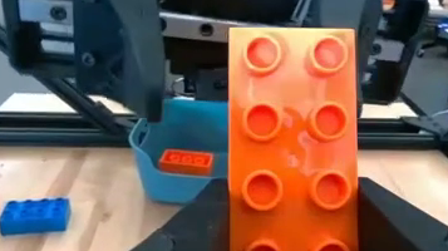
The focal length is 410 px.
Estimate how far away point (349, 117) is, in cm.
10.0
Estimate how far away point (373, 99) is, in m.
0.215
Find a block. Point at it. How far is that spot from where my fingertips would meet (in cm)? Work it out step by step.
Where the fingertips would meet: pixel (289, 194), depth: about 10.9 cm
Block: pixel (293, 153), depth: about 10.0 cm
Ahead = object depth - fingertip depth = 10.0 - 10.9 = -0.9 cm
Right of the fingertips: about 0.0 cm
Down from the fingertips: about -1.2 cm
Straight-line distance = sqrt(ahead^2 + right^2 + down^2) = sqrt((-0.9)^2 + 0.0^2 + (-1.2)^2) = 1.5 cm
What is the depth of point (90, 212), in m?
0.458
